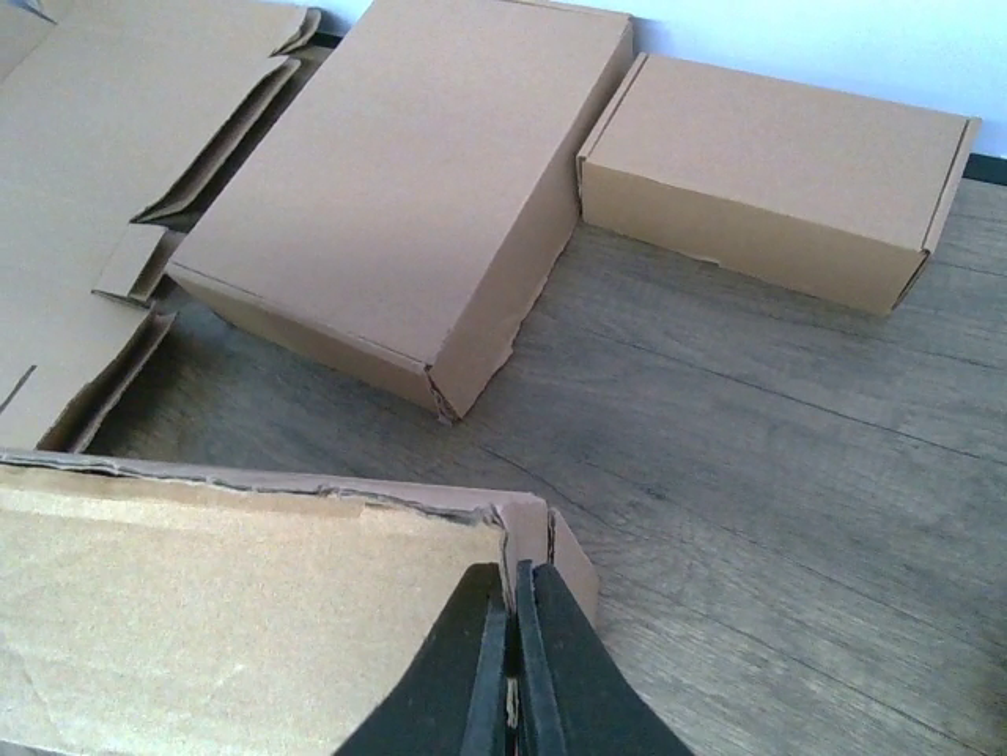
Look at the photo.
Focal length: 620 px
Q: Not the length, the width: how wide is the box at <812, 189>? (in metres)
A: It measures about 0.106 metres.
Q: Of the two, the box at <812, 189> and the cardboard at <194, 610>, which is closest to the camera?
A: The closer one is the cardboard.
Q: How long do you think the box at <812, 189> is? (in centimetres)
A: My estimate is 18.1 centimetres.
